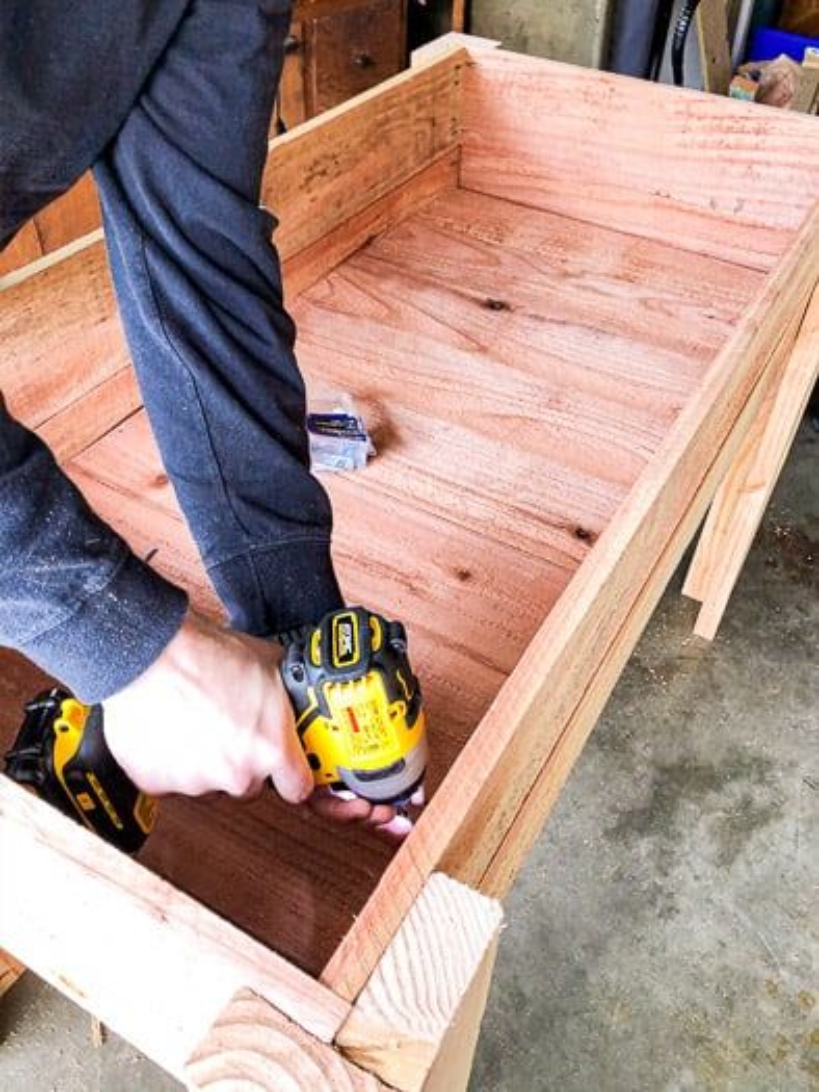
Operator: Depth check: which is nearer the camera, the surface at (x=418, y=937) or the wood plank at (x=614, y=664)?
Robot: The surface at (x=418, y=937).
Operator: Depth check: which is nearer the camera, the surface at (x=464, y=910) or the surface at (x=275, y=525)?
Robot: The surface at (x=464, y=910).
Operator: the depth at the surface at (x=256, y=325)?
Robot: Roughly 1.56 m.
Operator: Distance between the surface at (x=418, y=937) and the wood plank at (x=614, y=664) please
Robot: Roughly 0.62 m.
